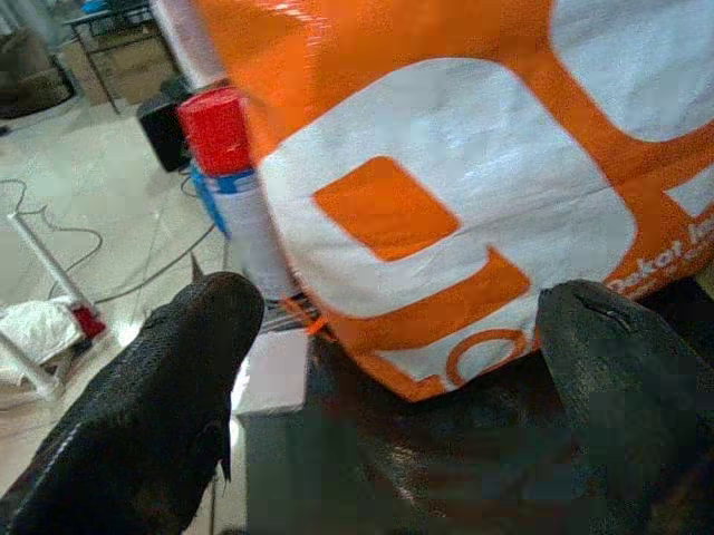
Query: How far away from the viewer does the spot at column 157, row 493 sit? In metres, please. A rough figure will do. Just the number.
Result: 0.06
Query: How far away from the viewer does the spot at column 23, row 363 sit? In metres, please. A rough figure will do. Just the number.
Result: 1.05
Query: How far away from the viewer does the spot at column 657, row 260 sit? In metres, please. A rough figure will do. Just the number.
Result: 0.29
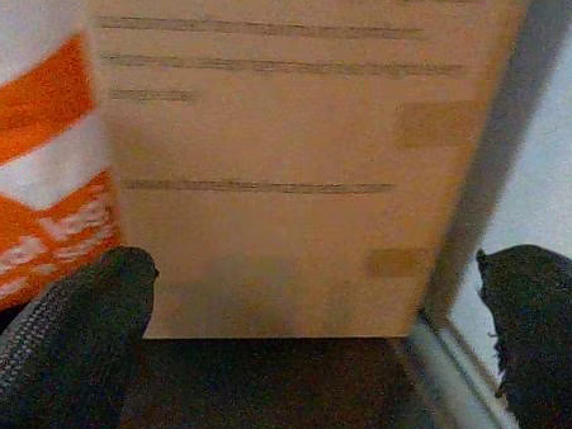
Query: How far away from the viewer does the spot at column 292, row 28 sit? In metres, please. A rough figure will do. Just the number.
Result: 0.20
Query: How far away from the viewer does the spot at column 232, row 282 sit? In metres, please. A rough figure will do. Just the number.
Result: 0.29
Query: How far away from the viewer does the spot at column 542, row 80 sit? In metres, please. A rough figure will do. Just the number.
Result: 0.26
